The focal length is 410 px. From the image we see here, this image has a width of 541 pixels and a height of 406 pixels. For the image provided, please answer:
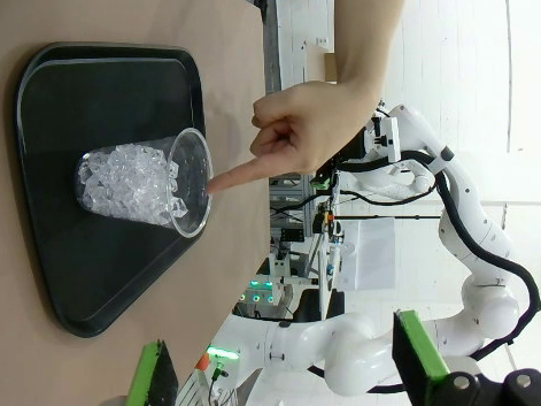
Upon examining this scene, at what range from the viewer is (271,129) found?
0.400 metres

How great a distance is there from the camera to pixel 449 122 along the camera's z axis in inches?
134.87

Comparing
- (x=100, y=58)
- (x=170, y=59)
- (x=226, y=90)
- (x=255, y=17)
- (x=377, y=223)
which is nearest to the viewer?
(x=100, y=58)

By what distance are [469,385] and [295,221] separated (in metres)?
2.394

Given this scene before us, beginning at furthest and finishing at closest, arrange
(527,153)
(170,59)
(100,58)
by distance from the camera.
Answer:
(527,153) → (170,59) → (100,58)

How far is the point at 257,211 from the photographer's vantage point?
92.9 centimetres

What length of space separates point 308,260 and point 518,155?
89.07 inches

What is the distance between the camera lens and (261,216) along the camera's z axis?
0.960 meters

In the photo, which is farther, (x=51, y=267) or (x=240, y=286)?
(x=240, y=286)

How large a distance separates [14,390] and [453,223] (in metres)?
0.708

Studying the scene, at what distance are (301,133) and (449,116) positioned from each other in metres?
3.488

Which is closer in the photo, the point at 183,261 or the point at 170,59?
the point at 170,59

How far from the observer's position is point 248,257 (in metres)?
0.886

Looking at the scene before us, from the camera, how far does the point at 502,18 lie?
2987 millimetres

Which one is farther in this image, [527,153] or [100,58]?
[527,153]

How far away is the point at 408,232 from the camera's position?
380.1cm

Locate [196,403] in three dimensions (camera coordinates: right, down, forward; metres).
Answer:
(-0.177, 0.471, 0.892)

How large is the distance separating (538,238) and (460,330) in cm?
336.1

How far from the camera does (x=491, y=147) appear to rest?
3342mm

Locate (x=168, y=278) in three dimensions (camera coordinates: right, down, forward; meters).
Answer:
(-0.138, 0.101, 0.540)

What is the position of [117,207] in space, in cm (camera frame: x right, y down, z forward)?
(-13.1, 0.3, 33.9)

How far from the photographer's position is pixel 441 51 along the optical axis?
3.267m

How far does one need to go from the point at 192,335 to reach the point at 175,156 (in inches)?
13.99
